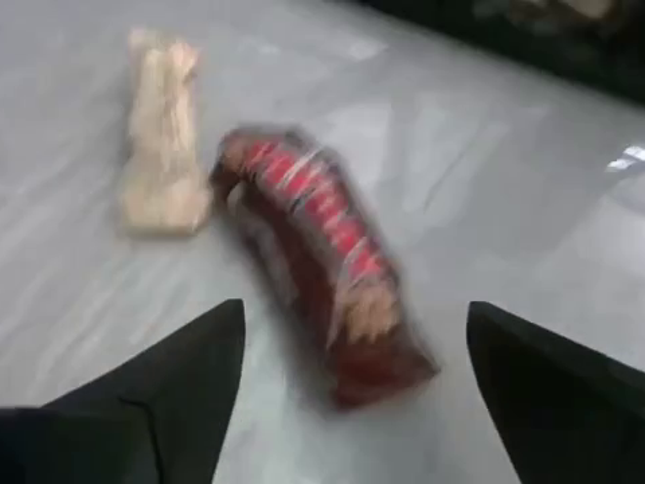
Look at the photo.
In this picture, how far from the camera is the dark red bar at column 323, row 283 in cm? -> 10.7 cm
Please report the distance between the lens and the spot at pixel column 393, row 340. [cm] -> 10.6 cm
What's the camera depth reading for the spot at pixel column 67, row 38 in cm? -> 16.5 cm
Range to the spot at pixel column 363, row 389 in cm? -> 10.6 cm
